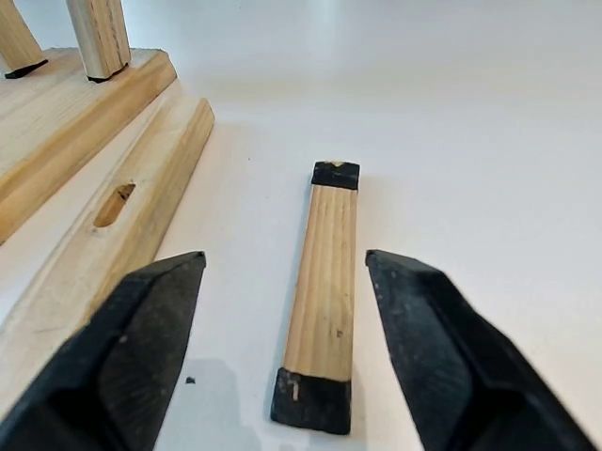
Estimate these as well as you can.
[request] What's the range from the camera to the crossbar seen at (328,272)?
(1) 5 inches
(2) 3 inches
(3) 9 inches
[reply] (1) 5 inches
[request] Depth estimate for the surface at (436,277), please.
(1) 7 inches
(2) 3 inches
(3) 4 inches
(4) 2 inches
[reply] (2) 3 inches
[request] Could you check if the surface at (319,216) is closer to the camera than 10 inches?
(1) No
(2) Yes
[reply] (2) Yes
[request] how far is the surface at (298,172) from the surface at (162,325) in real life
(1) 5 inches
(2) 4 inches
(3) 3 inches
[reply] (1) 5 inches
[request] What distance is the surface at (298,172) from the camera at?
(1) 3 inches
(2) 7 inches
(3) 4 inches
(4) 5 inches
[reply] (2) 7 inches
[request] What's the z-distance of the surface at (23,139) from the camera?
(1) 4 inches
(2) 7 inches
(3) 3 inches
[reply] (2) 7 inches
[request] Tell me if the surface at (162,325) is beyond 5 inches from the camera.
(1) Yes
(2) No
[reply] (2) No
